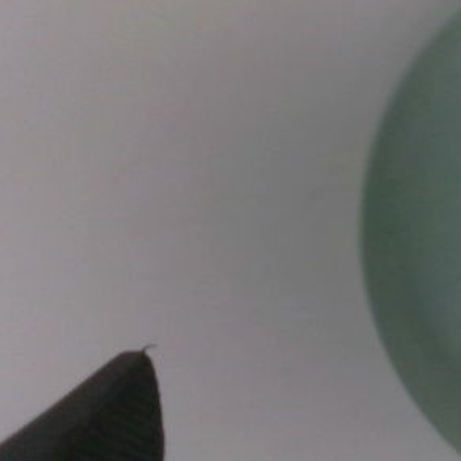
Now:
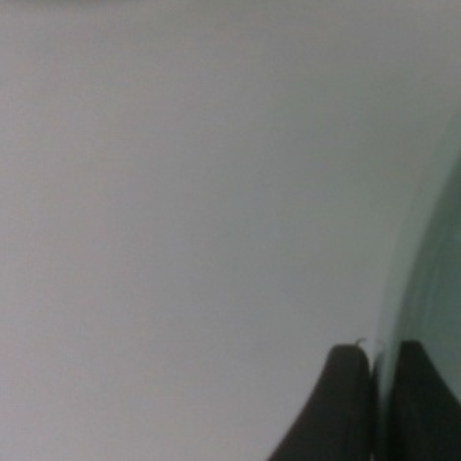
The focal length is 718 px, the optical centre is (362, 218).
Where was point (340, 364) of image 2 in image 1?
on the gripper
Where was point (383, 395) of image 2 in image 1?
on the gripper
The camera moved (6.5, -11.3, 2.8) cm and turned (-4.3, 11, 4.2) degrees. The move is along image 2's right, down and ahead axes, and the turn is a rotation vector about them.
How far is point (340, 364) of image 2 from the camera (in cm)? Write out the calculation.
In image 1: it moves with the camera, so can't triangulate
Depth ≈ 10.7 cm
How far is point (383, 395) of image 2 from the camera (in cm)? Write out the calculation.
In image 1: it moves with the camera, so can't triangulate
Depth ≈ 11.0 cm
